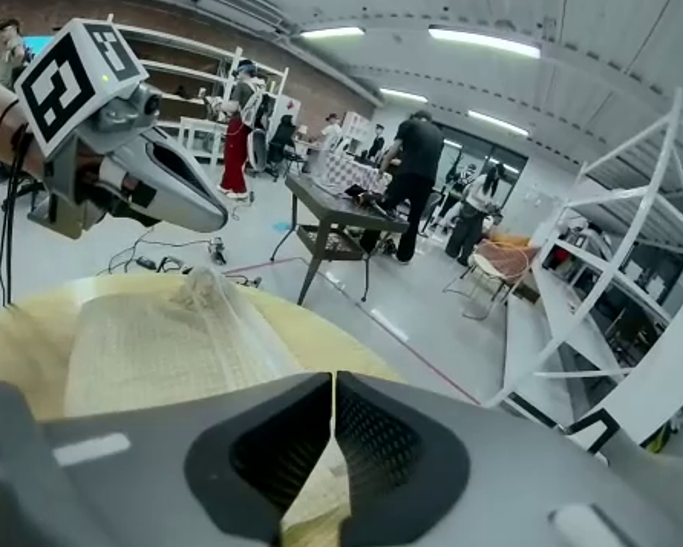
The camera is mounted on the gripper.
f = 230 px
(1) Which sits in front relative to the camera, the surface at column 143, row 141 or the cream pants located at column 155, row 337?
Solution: the surface at column 143, row 141
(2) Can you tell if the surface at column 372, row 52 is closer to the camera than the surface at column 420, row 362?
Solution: no
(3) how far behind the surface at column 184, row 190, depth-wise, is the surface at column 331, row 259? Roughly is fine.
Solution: 124 cm
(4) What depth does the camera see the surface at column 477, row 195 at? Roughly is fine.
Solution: 298 cm
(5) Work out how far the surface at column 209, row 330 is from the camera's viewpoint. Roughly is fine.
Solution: 22 cm
